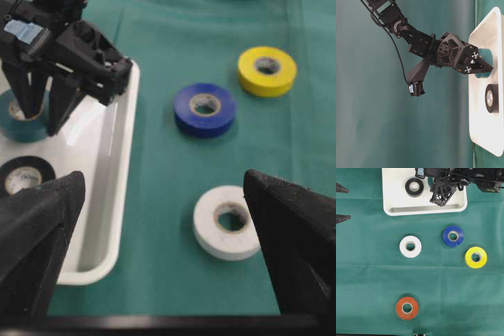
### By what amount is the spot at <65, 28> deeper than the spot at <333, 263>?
30.2 centimeters more distance.

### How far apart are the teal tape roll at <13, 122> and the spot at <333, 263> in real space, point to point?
Estimated: 44.4 centimeters.

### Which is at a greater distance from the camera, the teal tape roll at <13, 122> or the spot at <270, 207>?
My answer is the teal tape roll at <13, 122>.

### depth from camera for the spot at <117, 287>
I'd estimate 42.7 centimeters.

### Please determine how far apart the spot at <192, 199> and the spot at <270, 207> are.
35.2 centimeters

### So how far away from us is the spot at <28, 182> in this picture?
Roughly 48.8 centimeters.

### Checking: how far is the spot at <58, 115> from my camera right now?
Around 44.0 centimeters.

